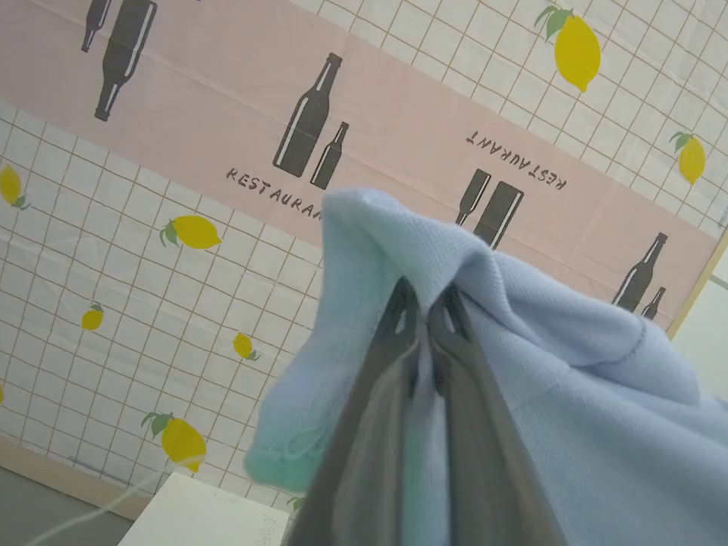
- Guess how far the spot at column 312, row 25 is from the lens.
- 564 millimeters
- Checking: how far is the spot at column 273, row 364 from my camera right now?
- 667 millimeters
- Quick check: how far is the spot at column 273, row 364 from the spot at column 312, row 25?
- 549 millimeters
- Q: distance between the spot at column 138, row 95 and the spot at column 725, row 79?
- 971 millimeters
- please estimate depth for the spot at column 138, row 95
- 589 millimeters
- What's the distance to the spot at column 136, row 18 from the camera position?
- 564 millimeters
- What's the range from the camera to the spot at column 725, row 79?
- 548 millimeters
